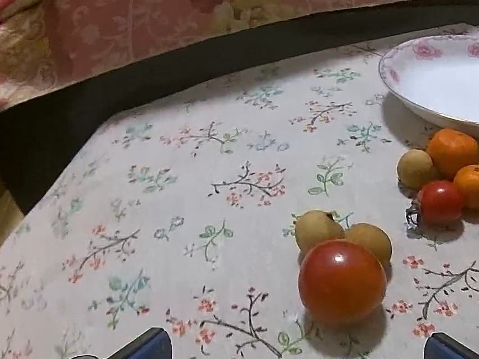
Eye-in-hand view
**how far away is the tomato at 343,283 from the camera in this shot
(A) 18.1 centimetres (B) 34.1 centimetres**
A

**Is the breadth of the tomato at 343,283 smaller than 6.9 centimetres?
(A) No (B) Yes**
B

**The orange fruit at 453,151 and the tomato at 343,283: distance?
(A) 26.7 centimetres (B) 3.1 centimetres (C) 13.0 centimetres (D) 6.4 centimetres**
C

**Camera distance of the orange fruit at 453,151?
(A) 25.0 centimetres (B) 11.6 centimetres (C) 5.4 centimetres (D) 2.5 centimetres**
A

